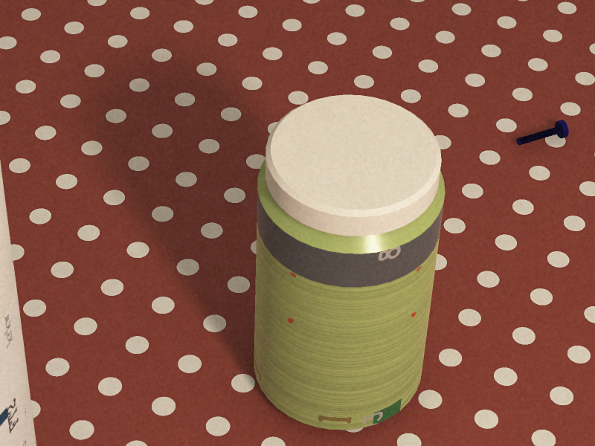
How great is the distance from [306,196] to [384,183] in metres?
0.033

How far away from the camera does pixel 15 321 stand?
0.648m

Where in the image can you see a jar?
[345, 259]

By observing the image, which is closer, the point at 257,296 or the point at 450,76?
the point at 257,296

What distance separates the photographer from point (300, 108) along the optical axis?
0.733 meters

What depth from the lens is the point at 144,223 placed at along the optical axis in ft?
2.892

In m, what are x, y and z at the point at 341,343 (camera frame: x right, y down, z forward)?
(0.019, 0.051, 0.744)

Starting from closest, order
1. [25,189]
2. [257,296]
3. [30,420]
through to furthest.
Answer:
[30,420], [257,296], [25,189]

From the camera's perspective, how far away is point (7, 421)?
0.665m

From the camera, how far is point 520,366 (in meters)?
0.825

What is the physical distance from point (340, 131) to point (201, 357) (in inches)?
6.05

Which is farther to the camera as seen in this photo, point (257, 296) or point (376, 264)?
point (257, 296)

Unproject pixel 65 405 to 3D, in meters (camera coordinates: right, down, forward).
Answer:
(-0.106, 0.083, 0.800)

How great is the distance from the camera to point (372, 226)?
0.698 meters

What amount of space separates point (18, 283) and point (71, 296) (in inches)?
1.07

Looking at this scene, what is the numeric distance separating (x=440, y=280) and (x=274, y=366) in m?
0.121

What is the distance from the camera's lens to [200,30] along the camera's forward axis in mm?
987

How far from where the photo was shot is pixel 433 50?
0.981m
